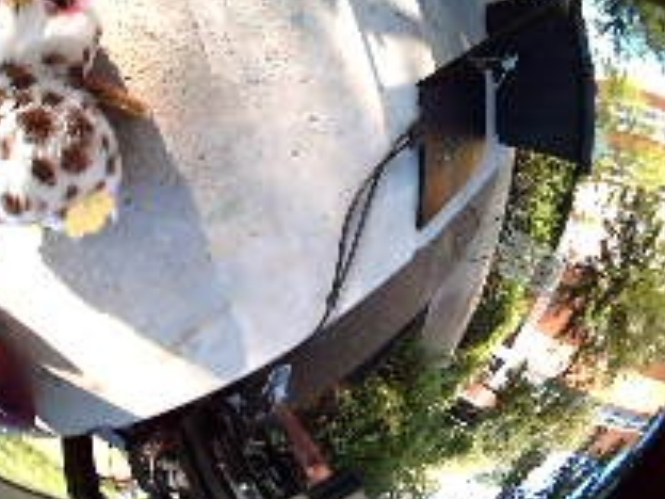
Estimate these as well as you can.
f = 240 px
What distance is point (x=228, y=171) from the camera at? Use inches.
About 6.8 in.

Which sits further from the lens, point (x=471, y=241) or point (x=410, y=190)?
Point (x=471, y=241).

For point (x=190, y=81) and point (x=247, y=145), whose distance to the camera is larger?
Point (x=247, y=145).

